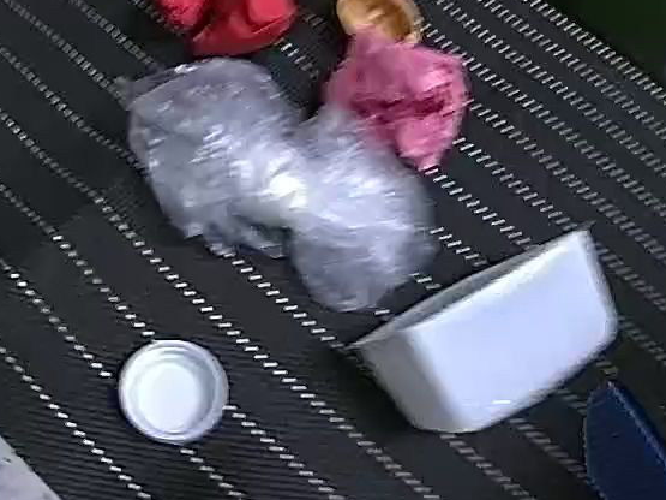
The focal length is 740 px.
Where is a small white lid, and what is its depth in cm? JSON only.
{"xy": [169, 387], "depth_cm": 22.6}
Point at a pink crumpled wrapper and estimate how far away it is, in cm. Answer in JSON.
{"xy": [400, 99], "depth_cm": 26.0}
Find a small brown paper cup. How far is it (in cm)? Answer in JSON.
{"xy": [377, 6], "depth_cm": 30.4}
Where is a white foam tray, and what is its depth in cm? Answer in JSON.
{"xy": [492, 352], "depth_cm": 20.2}
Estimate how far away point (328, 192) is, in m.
0.236
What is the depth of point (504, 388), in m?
0.199
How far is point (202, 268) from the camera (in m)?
0.249
